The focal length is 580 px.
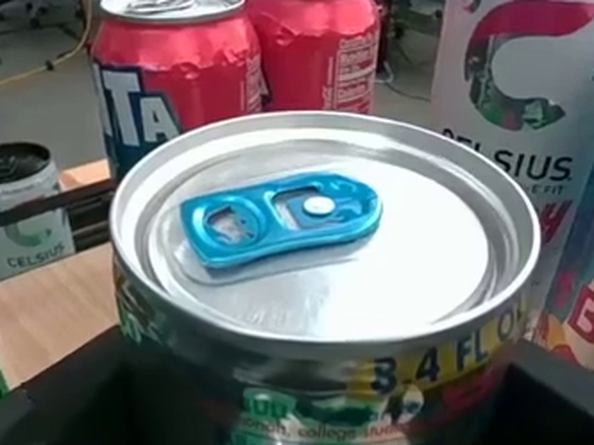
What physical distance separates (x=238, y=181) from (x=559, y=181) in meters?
0.107

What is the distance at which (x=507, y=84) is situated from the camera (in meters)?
0.149

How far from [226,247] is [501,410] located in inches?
1.92

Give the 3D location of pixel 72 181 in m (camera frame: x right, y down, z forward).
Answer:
(-0.260, -0.048, 0.655)

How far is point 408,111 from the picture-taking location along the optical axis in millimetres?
2899

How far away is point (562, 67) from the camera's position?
143 mm

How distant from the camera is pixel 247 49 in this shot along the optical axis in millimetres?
213

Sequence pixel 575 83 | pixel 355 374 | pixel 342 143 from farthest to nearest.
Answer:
pixel 575 83, pixel 342 143, pixel 355 374

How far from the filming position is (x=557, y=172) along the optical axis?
0.156 m

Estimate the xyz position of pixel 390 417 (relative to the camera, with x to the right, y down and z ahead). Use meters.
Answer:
(0.010, 0.022, 0.065)

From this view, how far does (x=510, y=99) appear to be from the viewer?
15.0 centimetres

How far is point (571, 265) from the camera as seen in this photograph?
14.5 centimetres

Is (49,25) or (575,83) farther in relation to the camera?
(49,25)

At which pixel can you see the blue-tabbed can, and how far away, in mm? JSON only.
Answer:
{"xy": [322, 283], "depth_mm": 68}

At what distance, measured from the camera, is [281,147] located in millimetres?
92

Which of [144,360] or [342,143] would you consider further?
[342,143]

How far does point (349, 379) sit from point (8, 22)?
463.1 cm

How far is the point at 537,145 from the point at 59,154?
2555mm
